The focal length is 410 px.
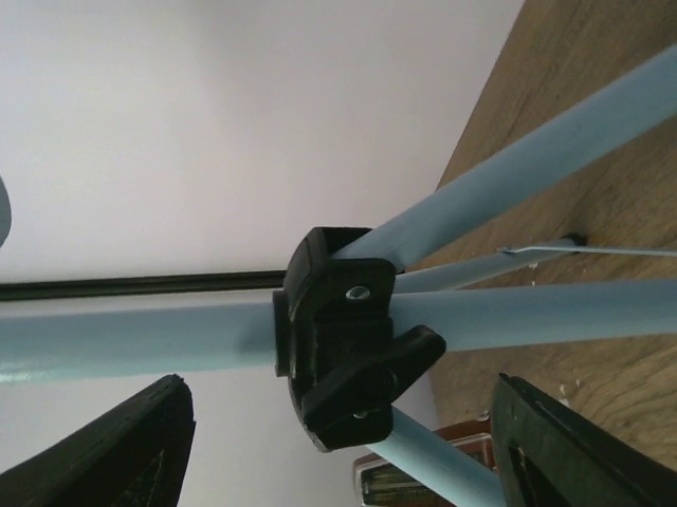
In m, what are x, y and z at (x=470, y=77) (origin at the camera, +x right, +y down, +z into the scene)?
(0.167, -0.220, 0.512)

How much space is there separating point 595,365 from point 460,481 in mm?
304

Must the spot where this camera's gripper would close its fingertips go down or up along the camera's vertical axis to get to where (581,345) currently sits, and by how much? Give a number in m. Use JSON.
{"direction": "down", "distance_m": 0.050}

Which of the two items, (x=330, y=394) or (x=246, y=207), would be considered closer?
(x=330, y=394)

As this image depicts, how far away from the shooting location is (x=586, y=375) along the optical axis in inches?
14.43

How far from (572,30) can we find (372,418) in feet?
1.35

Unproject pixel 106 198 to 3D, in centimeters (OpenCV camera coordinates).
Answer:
(-35.0, -8.4, 62.3)

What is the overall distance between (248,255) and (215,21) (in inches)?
18.15

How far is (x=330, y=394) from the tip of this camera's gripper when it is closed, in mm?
7

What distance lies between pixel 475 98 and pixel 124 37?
42.0cm

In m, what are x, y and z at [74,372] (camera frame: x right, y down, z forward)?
(-0.075, 0.034, 0.117)

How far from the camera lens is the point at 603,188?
1.116 feet

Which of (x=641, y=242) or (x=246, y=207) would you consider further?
(x=246, y=207)

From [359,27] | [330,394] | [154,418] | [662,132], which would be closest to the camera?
[154,418]

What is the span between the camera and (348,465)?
72.4cm

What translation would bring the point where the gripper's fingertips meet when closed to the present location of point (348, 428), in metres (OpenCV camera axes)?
(0.002, 0.011, 0.012)

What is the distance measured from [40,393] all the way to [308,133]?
658mm

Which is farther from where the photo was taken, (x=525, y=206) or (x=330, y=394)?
(x=525, y=206)

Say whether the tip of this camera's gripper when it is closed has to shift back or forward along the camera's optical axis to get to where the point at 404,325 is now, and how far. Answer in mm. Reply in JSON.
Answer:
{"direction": "forward", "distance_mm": 33}

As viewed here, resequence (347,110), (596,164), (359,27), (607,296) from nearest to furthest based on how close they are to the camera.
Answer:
(607,296), (596,164), (359,27), (347,110)

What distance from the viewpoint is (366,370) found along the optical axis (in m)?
0.10

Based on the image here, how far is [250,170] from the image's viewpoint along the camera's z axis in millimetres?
610

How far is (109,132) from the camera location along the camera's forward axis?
521 mm

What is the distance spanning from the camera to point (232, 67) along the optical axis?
1.525 feet

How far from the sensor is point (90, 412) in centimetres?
71.7

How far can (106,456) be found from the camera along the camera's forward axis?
0.06 meters

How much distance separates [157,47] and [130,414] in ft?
1.53
